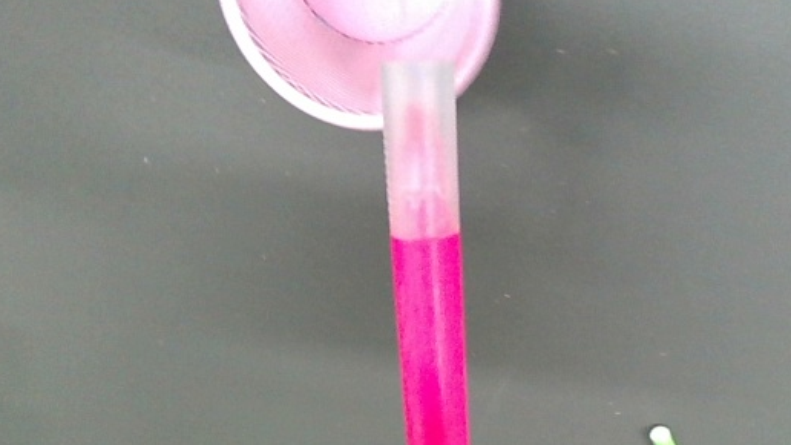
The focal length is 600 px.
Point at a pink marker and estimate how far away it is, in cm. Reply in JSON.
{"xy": [419, 89], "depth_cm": 11.2}
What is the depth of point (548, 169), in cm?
34.3
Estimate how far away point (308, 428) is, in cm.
46.2
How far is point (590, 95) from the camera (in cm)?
31.9
